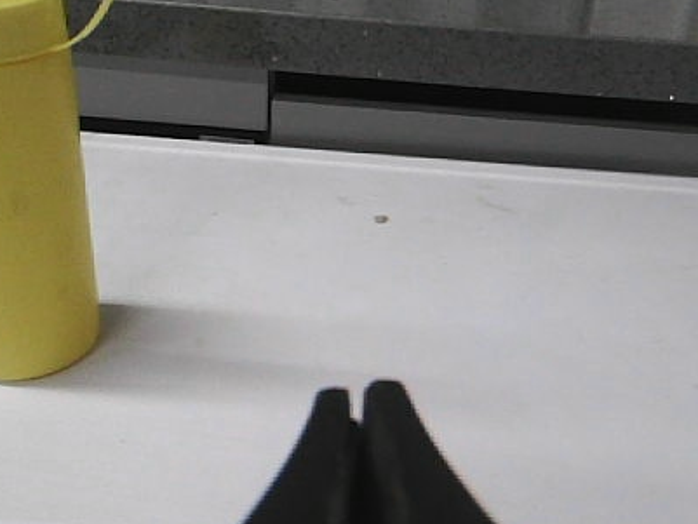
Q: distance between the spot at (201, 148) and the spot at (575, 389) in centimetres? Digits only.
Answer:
31.2
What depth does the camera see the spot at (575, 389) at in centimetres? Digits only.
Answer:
39.1
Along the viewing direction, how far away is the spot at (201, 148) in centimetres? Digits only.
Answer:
58.6
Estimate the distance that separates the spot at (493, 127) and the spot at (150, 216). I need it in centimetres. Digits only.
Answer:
23.9
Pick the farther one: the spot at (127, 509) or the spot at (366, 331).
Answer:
spot at (366, 331)
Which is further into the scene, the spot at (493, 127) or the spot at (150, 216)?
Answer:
spot at (493, 127)
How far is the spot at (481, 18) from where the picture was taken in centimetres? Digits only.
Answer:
55.4
